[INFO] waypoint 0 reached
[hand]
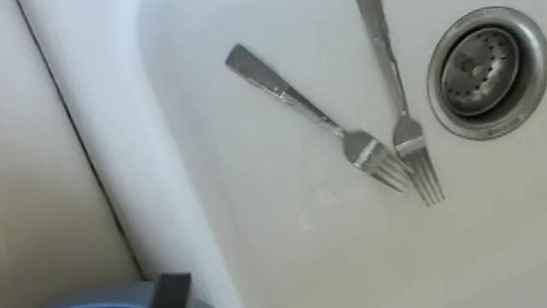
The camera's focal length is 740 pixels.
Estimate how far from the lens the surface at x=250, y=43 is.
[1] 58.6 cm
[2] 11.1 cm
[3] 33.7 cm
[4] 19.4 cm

1

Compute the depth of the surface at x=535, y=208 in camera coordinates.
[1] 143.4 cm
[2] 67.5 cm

2

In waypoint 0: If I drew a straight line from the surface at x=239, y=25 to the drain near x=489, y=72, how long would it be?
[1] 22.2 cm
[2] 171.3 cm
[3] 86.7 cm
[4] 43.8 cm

1

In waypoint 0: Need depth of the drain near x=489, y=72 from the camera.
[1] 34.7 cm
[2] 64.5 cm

2

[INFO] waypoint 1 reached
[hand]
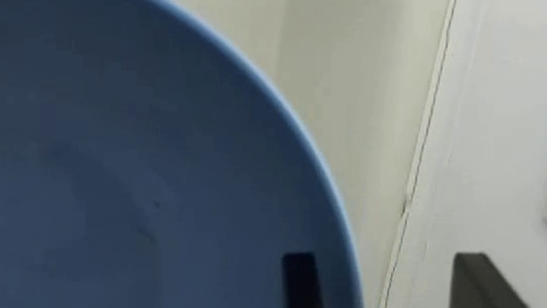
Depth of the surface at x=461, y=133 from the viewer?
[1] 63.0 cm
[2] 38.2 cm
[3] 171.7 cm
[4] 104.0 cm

2

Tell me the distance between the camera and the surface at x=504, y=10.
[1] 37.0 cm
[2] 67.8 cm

1

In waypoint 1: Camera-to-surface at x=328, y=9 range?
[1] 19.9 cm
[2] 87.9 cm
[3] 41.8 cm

3

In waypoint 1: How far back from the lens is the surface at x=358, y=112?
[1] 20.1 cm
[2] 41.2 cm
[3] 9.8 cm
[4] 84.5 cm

2

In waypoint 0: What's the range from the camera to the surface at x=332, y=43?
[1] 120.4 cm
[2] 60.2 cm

2

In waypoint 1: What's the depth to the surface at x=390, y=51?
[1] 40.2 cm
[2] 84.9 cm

1

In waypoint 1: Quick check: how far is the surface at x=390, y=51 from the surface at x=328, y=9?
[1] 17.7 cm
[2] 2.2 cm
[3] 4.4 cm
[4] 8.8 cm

3

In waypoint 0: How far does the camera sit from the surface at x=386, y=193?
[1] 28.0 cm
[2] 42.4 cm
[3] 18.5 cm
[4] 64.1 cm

4

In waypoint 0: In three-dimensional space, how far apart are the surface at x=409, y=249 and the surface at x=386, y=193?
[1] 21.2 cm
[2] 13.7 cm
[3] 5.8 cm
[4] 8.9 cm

3

